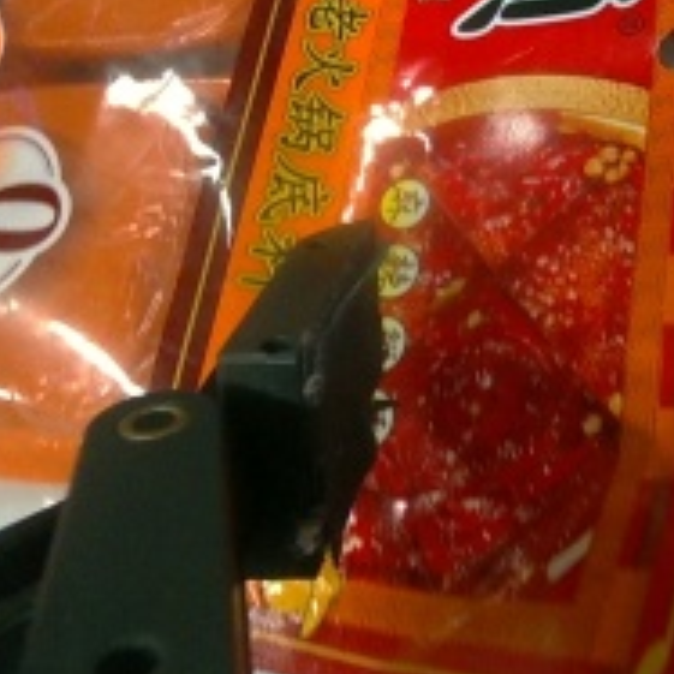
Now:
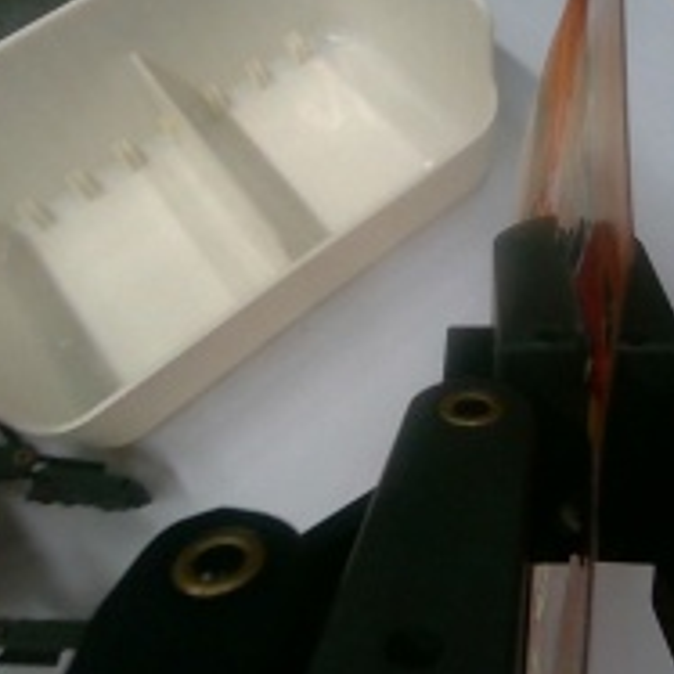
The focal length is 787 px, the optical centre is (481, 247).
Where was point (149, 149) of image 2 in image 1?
out of view
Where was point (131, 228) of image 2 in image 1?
out of view
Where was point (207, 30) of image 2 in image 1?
out of view
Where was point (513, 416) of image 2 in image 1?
on the gripper
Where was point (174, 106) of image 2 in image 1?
out of view
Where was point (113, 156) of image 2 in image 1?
out of view
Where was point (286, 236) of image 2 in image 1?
out of view
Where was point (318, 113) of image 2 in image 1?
out of view
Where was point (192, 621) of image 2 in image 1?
on the gripper
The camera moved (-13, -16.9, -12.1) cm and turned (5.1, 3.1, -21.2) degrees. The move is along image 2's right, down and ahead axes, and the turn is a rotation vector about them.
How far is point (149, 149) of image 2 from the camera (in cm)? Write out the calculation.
Match in image 1: out of view, so can't triangulate
Depth ≈ 38.5 cm
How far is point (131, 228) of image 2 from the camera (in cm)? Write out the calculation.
Match in image 1: out of view, so can't triangulate
Depth ≈ 37.1 cm
